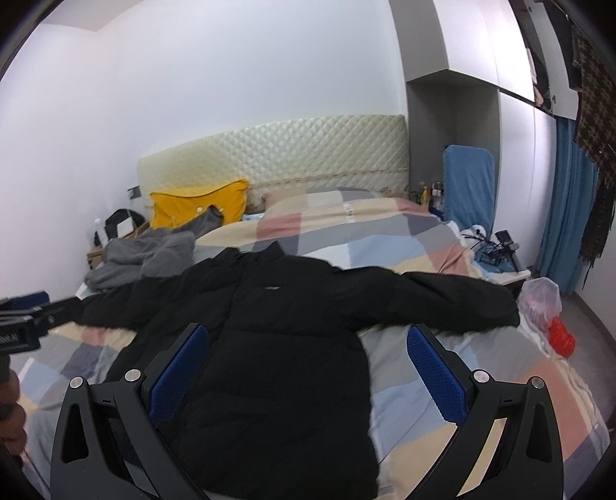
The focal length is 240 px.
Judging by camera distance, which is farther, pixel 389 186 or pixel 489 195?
pixel 389 186

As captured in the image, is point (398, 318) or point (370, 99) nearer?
point (398, 318)

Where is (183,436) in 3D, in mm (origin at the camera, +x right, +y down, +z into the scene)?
(-174, 258, 233)

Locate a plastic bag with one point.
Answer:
[542,300]

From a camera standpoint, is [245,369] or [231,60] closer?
[245,369]

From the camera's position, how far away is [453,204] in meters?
0.966

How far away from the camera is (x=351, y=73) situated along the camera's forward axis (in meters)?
1.089

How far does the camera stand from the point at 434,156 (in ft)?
4.146

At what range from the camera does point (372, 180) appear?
131.5 centimetres

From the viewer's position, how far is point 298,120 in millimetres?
1166

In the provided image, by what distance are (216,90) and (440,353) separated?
1594mm

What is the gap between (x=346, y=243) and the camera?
2.684 feet

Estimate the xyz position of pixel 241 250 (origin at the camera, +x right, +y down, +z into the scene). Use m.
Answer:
(-0.246, -0.025, 0.900)

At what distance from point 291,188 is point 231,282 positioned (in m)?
0.811

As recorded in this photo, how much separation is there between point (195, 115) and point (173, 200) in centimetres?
56.2

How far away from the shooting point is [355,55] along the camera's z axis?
3.371 feet

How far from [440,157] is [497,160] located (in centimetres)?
43.2

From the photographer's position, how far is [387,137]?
1200mm
